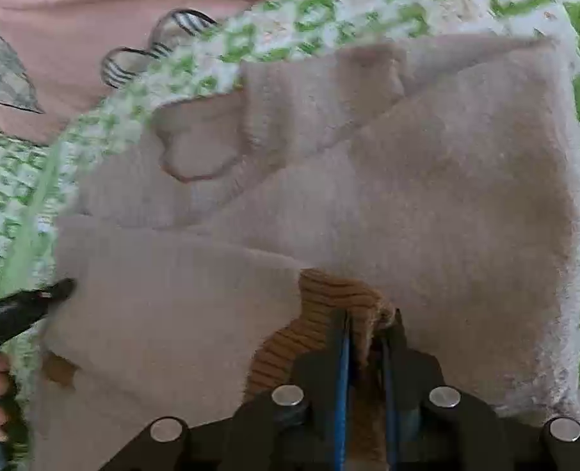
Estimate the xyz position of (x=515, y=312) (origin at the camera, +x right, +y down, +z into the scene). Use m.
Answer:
(0.073, 0.027, 0.113)

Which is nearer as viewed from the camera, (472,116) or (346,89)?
(472,116)

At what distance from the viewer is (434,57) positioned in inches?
6.94

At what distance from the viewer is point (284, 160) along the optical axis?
230 millimetres

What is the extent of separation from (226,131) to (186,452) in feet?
0.847

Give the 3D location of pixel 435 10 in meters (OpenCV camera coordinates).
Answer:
(0.085, -0.141, 0.204)

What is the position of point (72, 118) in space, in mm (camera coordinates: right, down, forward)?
(-383, -190, 582)

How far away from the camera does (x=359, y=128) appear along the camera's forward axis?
203 millimetres

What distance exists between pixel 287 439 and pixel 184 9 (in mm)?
440

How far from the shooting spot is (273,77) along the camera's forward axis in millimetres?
244

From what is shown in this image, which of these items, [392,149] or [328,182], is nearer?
[392,149]

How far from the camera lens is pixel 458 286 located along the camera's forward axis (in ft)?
0.449

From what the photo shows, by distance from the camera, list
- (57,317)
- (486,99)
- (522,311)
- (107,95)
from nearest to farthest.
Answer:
(522,311)
(486,99)
(57,317)
(107,95)

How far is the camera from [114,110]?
0.477 metres

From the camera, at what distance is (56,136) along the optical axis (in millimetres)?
631

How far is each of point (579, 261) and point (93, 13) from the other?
518mm

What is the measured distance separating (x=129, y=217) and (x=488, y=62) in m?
0.303

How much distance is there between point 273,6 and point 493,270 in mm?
323

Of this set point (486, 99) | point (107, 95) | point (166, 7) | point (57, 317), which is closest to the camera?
point (486, 99)

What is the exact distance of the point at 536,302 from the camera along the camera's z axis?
0.356 feet

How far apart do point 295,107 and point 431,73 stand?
0.285ft

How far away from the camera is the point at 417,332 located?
5.48 inches
